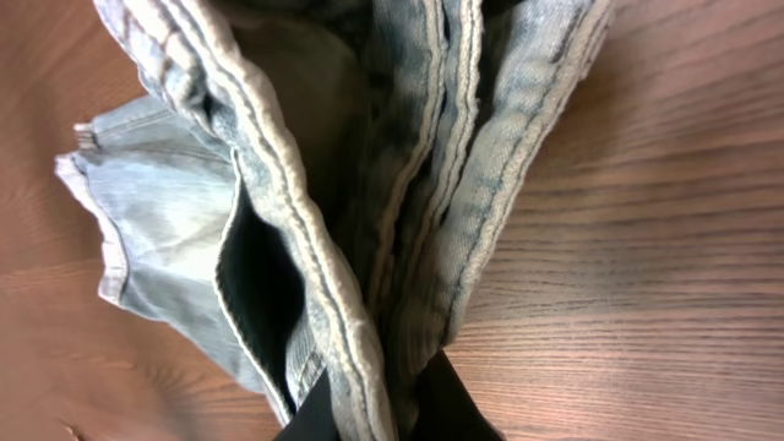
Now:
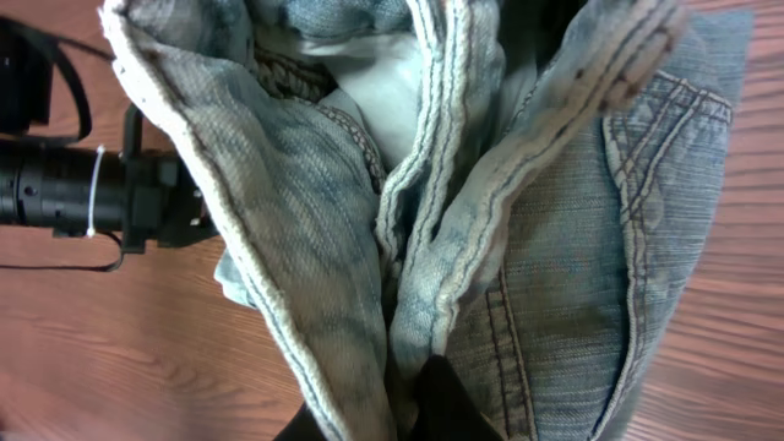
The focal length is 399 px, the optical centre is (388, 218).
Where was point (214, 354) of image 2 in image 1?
[161, 350]
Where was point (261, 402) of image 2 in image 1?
[198, 379]
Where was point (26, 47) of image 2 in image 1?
out of view
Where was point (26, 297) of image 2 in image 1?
[52, 338]
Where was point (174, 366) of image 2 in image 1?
[145, 366]
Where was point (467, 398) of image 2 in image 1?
on the gripper
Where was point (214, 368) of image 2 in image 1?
[165, 360]
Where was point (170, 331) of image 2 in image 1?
[133, 340]
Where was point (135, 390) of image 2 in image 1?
[134, 391]
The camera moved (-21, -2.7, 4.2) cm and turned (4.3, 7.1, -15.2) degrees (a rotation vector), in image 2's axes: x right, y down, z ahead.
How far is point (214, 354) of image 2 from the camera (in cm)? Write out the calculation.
Match in image 1: (161, 350)
Lens distortion: small
Without the rotation = (161, 350) rotated by (-4.3, -7.1, 15.2) degrees = (49, 318)
Shift in x = 49 − 214 = -165 px
Pixels from centre = 49 − 388 = -339 px
Depth = (focal length × move right − pixels from centre × move ahead) / shift = (399 × (-21) − (-339) × 4.2) / (-165) = (-8379 − (-1423.8)) / (-165) = -6955.2 / (-165) = 42.2 cm
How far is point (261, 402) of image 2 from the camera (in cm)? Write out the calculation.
Match in image 1: (198, 379)
Lens distortion: small
Without the rotation = (198, 379) rotated by (-4.3, -7.1, 15.2) degrees = (81, 360)
Shift in x = 81 − 261 = -180 px
Pixels from centre = 81 − 388 = -307 px
Depth = (focal length × move right − pixels from centre × move ahead) / shift = (399 × (-21) − (-307) × 4.2) / (-180) = (-8379 − (-1289.4)) / (-180) = -7089.6 / (-180) = 39.4 cm
